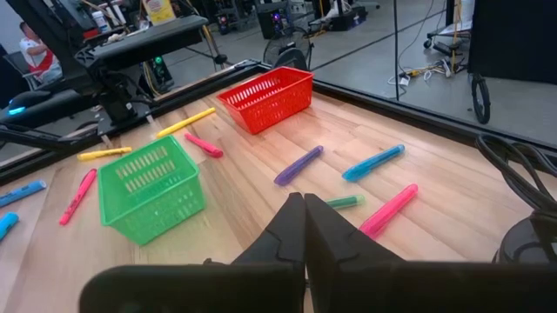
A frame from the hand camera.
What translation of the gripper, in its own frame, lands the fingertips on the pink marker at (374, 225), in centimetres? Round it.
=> 8 cm right, 9 cm down, 13 cm forward.
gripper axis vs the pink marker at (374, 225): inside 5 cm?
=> Nope.
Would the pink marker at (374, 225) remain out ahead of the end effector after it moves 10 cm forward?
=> Yep.
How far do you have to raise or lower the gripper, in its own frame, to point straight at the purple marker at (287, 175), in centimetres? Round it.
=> 9 cm down.
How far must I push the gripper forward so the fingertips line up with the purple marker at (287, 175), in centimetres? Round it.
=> 23 cm.
